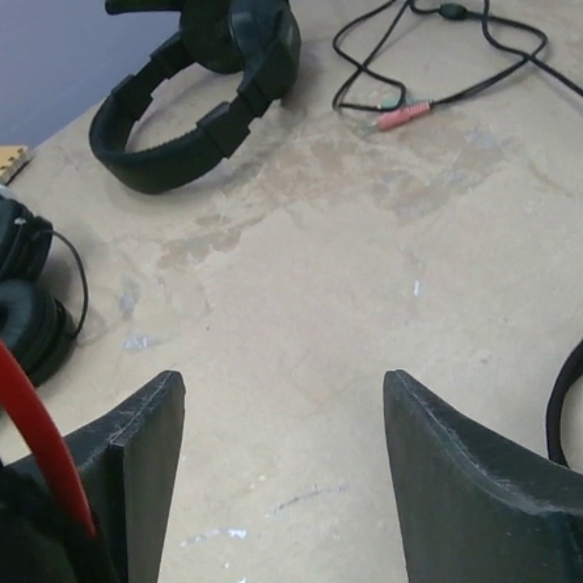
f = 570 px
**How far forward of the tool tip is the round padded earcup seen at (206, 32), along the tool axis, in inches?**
~15.1 inches.

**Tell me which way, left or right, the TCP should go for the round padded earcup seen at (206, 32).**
Left.

